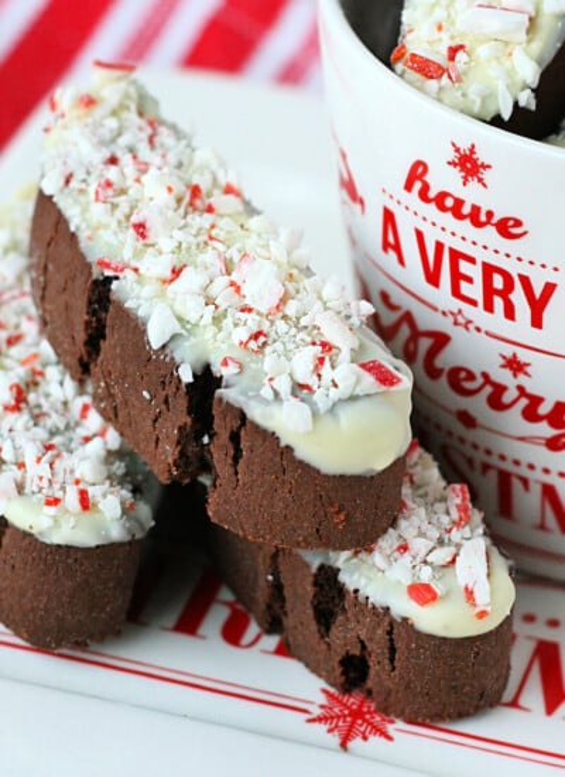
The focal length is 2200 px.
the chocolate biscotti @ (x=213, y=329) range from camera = 37.5 centimetres
